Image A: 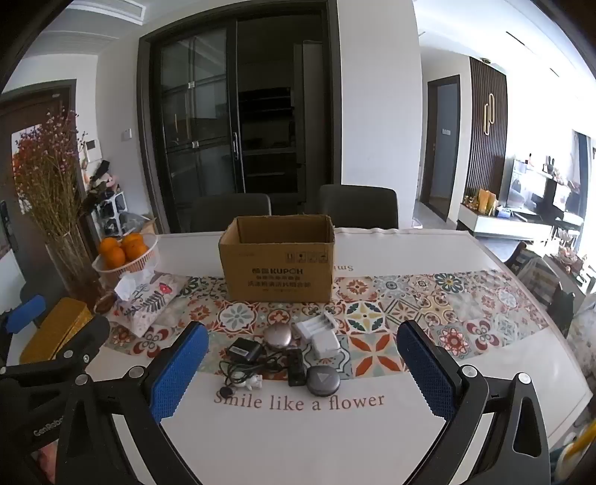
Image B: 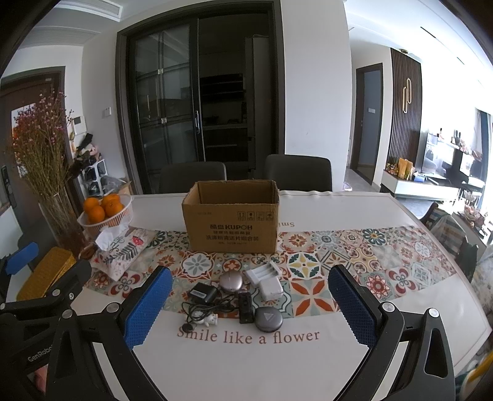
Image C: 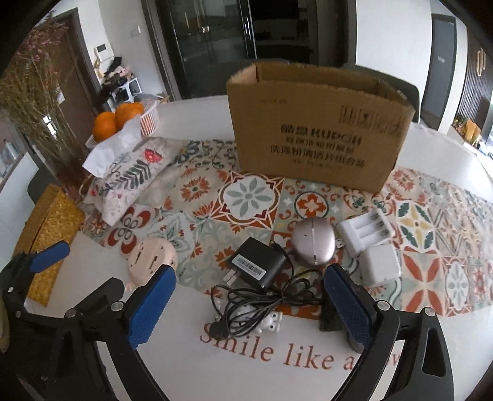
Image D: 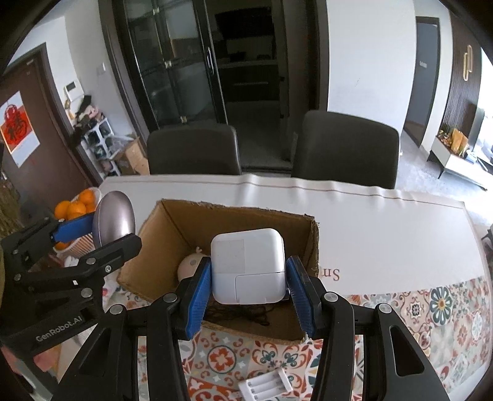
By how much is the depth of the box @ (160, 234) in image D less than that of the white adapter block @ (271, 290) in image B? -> 3.4 inches
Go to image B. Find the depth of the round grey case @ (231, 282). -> 15.3 inches
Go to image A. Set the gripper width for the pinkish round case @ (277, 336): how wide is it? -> 2.1 inches
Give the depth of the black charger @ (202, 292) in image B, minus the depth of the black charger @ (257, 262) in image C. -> 6.8 inches
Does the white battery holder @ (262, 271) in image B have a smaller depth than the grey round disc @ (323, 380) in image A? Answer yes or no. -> no
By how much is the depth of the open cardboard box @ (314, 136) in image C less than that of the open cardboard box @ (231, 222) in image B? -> 9.3 inches
